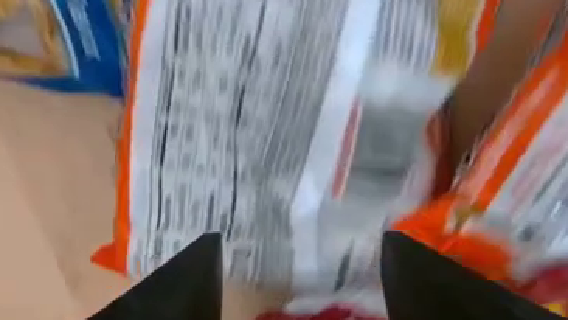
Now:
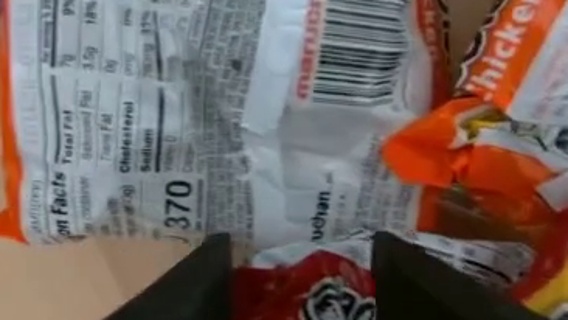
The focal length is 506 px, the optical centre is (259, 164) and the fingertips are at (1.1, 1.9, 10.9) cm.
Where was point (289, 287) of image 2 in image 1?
out of view
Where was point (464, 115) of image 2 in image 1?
[454, 210]
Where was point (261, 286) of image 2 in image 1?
out of view
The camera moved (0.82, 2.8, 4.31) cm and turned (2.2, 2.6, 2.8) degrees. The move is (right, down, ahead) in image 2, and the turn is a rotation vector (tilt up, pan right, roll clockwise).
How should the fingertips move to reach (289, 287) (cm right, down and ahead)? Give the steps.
Same point in image 1: out of view, so can't triangulate
Estimated depth ≈ 10.1 cm
Right of the camera = (x − centre x) × depth / focal length = (289 − 259) × 10.1 / 506 = 0.6 cm
Down from the camera = (y − centre y) × depth / focal length = (287 − 164) × 10.1 / 506 = 2.5 cm
From the fingertips = (right, down, depth) − fingertips = (0.6, 2.5, 10.1) − (1.1, 1.9, 10.9) = (-0.5, 0.6, -0.8) cm
Would closing now pinch that exact spot? yes
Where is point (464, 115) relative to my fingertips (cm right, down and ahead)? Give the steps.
Same point in image 1: (454, 210)
Lens distortion: small
Without the rotation = (454, 210) rotated by (-2.2, -2.6, -2.8) degrees = (431, 220)
Disparity in y = 220 − 115 = 105 px
Pixels from centre = 220 − 164 = 56 px
Depth = (focal length × move down − pixels from centre × move ahead) / disparity = (506 × 2.8 − 56 × 4.31) / 105 = (1416.8 − 241.36) / 105 = 1175.44 / 105 = 11.2 cm
Right of the camera = (x − centre x) × depth / focal length = (464 − 259) × 11.2 / 506 = 4.5 cm
Down from the camera = (y − centre y) × depth / focal length = (115 − 164) × 11.2 / 506 = -1.1 cm
From the fingertips = (right, down, depth) − fingertips = (4.5, -1.1, 11.2) − (1.1, 1.9, 10.9) = (3.4, -3.0, 0.3) cm
Would closing now pinch that exact spot? no
